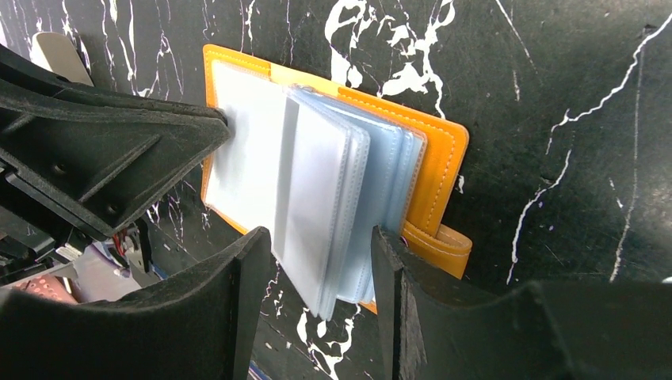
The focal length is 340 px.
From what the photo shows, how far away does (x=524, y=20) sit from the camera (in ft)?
0.336

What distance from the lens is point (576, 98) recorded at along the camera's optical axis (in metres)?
0.100

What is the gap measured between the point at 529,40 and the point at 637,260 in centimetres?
7.4

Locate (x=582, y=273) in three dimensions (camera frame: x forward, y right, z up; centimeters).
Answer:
(11.3, 8.2, -2.7)

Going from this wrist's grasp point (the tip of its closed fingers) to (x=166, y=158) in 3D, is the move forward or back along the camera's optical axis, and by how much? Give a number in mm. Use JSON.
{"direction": "forward", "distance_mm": 34}

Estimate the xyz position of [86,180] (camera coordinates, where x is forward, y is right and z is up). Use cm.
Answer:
(16.7, -12.3, 0.7)

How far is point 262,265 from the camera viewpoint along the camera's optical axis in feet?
0.440

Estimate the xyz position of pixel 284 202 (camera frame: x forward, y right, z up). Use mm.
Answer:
(170, -26, -4)

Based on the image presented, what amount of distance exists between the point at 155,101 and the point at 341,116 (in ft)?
0.356

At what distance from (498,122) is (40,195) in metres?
0.191

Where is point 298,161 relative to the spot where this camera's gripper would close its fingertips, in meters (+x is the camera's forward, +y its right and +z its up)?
(0.004, -0.009, 0.032)

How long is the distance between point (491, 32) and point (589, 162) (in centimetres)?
5.0

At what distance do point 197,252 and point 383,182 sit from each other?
0.711 ft

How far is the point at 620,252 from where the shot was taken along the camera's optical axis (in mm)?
105

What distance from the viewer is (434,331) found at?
5.7 cm

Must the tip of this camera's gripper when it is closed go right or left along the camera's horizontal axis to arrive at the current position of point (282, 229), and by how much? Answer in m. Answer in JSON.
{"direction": "left", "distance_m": 0.020}

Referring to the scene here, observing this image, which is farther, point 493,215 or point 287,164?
point 287,164

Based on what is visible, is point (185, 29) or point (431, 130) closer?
point (431, 130)

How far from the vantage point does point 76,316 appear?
4.1 centimetres

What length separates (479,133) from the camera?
0.395 ft

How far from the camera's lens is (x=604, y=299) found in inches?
1.29

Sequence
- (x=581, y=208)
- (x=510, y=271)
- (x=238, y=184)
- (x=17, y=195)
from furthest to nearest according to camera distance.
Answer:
(x=238, y=184)
(x=17, y=195)
(x=510, y=271)
(x=581, y=208)

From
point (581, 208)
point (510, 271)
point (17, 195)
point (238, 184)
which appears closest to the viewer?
point (581, 208)

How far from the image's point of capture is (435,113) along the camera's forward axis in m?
0.128

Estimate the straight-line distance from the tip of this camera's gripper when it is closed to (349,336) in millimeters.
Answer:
83

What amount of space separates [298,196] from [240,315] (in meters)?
0.068

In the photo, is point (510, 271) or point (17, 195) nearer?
point (510, 271)
